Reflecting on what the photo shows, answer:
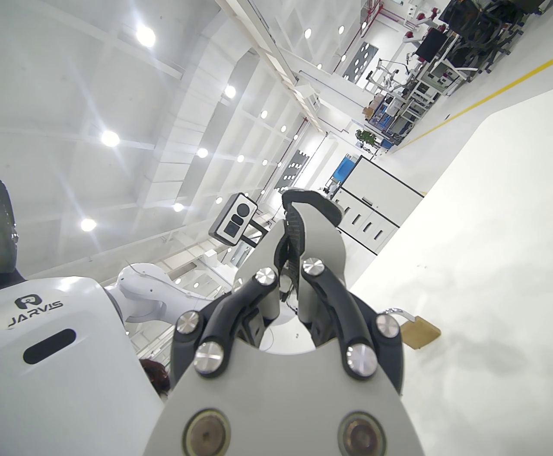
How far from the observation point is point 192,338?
0.074m

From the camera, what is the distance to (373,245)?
2180mm

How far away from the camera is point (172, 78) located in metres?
3.304

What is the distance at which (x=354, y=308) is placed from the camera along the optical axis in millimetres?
76

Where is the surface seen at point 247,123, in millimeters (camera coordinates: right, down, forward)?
(-767, -2422, 5368)

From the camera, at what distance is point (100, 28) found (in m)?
2.177

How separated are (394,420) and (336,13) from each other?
296.63 inches

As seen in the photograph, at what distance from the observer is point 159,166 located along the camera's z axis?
153.92 inches

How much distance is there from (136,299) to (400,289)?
1.997ft

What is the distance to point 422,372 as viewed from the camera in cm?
23.3

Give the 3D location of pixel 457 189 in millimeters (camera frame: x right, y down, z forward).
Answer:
(366, -53, 406)

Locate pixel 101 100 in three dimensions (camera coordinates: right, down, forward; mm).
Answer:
(-2435, -1590, 2678)

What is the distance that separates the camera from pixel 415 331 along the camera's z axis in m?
0.251

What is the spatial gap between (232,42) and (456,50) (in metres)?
4.378

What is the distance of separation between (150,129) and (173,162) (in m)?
0.733

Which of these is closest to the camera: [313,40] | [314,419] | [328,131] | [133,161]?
[314,419]

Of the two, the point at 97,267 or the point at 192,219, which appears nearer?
the point at 97,267

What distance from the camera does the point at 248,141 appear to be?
5.841 m

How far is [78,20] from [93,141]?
1.502 metres

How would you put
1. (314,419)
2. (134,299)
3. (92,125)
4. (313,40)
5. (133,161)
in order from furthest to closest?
(313,40) → (133,161) → (92,125) → (134,299) → (314,419)

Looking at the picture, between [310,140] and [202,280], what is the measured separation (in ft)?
19.595

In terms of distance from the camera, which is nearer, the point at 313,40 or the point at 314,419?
the point at 314,419

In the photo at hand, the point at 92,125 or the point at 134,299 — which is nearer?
the point at 134,299
